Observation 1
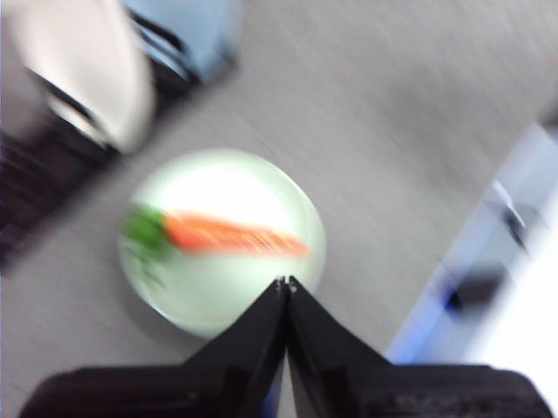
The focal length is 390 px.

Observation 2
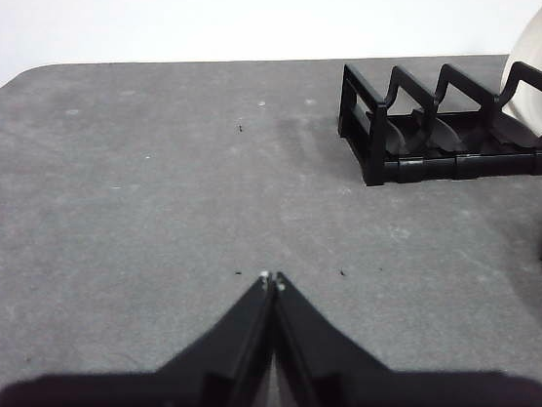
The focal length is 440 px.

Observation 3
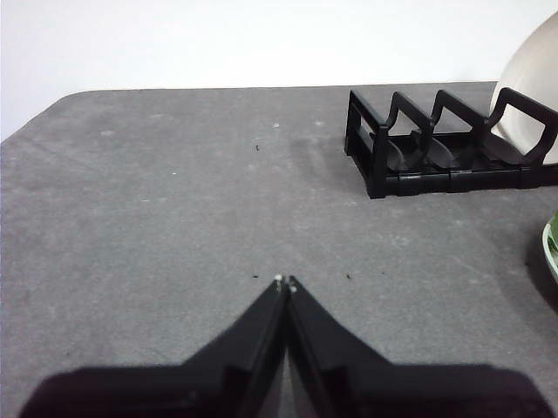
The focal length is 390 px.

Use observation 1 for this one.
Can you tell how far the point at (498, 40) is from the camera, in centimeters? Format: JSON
{"value_cm": 61.3}
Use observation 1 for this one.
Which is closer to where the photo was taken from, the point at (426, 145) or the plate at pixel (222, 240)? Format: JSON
{"value": "plate at pixel (222, 240)"}
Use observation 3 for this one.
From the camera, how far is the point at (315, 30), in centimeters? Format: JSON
{"value_cm": 71.9}
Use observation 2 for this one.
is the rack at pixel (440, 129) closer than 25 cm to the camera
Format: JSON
{"value": false}
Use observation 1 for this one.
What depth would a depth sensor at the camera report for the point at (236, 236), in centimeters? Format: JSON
{"value_cm": 42.3}
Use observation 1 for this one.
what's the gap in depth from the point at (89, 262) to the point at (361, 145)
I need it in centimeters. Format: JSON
{"value_cm": 7.3}
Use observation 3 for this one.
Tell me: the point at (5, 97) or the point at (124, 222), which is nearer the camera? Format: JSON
{"value": "point at (124, 222)"}
